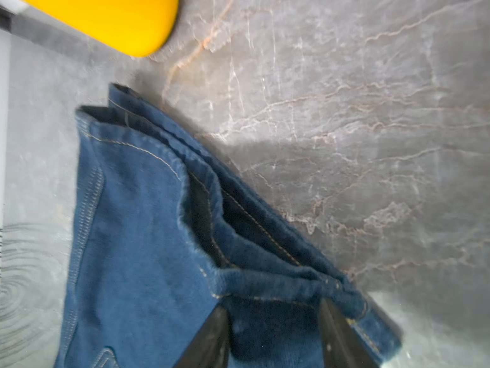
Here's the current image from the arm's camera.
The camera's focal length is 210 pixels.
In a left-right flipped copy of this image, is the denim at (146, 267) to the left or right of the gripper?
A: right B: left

A

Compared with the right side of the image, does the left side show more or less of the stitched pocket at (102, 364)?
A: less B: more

B

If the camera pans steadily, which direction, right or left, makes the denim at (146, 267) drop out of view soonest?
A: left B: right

B

